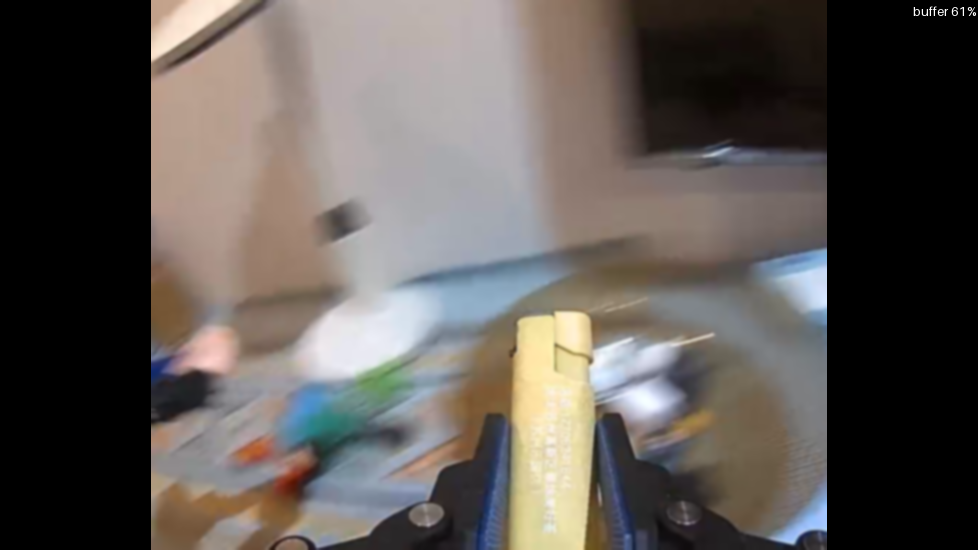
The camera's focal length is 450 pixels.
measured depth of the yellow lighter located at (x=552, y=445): 11.2 cm
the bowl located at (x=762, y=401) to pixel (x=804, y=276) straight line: 12.0 cm
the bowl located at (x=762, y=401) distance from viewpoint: 29.0 cm
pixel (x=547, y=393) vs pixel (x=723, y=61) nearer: pixel (x=547, y=393)
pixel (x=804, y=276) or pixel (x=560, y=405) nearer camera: pixel (x=560, y=405)
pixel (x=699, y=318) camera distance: 36.0 cm
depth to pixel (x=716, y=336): 35.2 cm
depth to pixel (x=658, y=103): 31.5 cm
